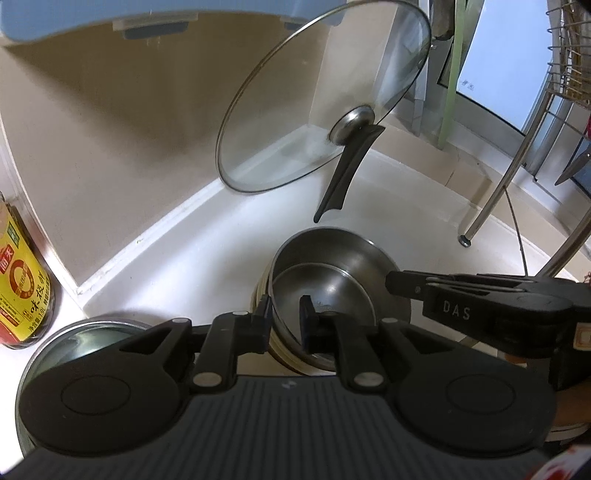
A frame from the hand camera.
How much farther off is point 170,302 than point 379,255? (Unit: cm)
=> about 6.1 centimetres
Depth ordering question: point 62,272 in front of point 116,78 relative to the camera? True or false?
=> false
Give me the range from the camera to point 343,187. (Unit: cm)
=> about 37.2 centimetres
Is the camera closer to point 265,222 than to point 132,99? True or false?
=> false
